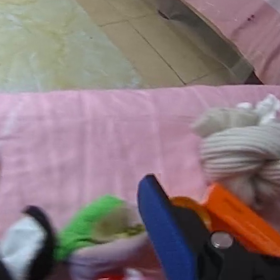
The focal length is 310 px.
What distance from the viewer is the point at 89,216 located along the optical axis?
0.578ft

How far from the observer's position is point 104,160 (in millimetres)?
231

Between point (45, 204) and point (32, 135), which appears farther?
point (32, 135)

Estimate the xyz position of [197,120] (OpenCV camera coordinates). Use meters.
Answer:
(0.048, -0.015, 0.247)

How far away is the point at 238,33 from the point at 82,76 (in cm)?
75.9

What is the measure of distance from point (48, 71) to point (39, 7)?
47.9cm

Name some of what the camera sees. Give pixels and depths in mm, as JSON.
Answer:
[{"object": "pink-covered table", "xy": [91, 130], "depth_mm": 240}, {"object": "green-and-pink sock", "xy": [96, 223], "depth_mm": 175}, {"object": "black-and-white sock roll", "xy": [12, 258], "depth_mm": 139}]

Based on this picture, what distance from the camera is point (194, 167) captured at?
25.8 cm

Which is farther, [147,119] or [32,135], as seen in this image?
[147,119]

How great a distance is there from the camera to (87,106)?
0.824 ft

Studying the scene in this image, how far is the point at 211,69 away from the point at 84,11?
29.69 inches

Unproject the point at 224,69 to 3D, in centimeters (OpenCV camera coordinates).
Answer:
(48.7, -36.8, 162.7)

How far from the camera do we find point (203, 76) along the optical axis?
5.061 ft

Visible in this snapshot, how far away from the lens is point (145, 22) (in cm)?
163.8

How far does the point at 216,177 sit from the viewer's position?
234 mm

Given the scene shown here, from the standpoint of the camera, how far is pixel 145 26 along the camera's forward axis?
162.7 cm

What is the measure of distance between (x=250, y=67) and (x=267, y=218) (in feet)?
3.977

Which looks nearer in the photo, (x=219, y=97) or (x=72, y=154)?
(x=72, y=154)
